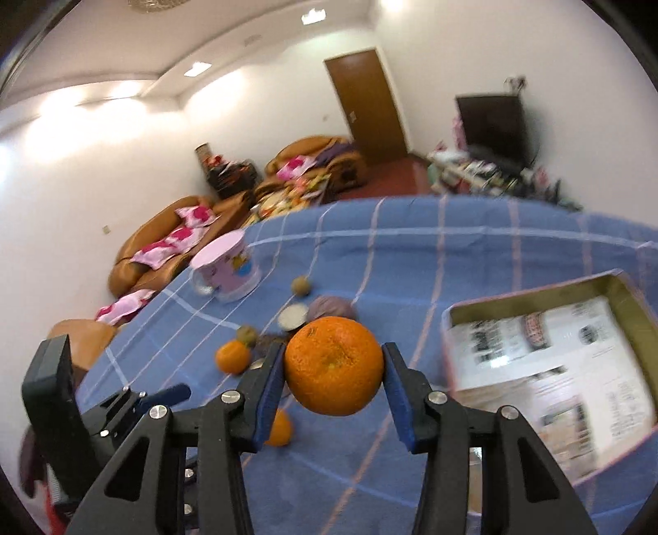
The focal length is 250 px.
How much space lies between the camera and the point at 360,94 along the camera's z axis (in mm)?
3234

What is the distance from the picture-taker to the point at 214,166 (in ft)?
11.56

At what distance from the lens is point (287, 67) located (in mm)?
2936

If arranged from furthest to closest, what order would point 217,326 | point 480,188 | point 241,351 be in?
point 480,188, point 217,326, point 241,351

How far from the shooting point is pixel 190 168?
3.49 m

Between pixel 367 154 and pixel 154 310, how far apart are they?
419.3 cm

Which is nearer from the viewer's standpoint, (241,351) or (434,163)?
(241,351)

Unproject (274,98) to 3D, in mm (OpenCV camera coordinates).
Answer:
(-944, -3019, 3255)

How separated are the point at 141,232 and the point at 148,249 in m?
0.47

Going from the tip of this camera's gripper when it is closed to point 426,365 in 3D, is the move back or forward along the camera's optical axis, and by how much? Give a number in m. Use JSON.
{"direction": "forward", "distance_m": 0.066}

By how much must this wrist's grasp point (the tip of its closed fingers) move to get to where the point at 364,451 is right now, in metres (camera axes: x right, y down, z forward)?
(0.022, 0.085, 0.024)

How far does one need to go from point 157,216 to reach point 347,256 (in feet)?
10.07

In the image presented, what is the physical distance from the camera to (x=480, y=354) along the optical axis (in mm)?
179

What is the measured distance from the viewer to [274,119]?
3.45m

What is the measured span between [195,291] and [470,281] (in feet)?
1.49

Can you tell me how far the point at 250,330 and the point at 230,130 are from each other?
14.789 feet

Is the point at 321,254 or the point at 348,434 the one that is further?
the point at 321,254

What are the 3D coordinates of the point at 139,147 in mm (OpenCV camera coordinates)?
(-2794, -1977, 2470)

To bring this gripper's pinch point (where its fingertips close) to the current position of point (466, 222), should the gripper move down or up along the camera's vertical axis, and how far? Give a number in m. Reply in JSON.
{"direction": "up", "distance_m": 0.106}

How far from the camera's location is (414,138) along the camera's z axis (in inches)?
132.77

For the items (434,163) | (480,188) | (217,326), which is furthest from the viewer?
(434,163)

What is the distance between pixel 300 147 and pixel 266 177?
86.9 centimetres

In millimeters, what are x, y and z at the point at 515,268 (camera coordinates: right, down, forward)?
(194, -16, 216)

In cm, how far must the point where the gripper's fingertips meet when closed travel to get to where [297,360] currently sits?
3.2

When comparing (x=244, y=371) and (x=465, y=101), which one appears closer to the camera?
(x=244, y=371)

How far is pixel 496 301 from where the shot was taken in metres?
0.18

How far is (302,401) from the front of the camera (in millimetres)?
98
